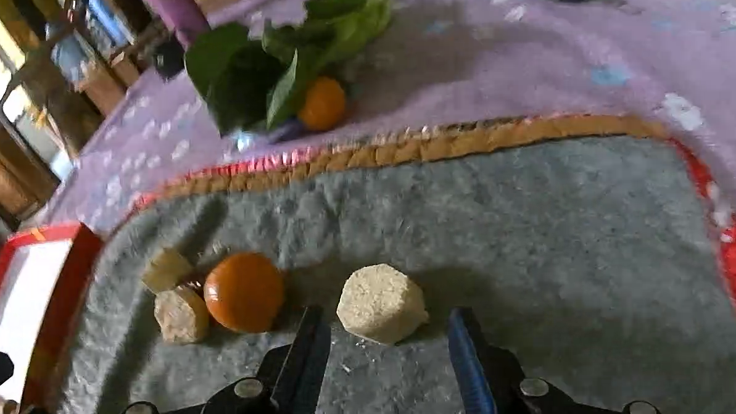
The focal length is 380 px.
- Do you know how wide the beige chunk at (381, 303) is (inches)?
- 1.4 inches
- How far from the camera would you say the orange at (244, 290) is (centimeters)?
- Around 14.2 centimeters.
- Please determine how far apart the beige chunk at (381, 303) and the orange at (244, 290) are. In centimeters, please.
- Close to 5.6 centimeters.
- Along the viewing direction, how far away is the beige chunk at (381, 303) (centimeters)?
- It's roughly 13.0 centimeters from the lens.
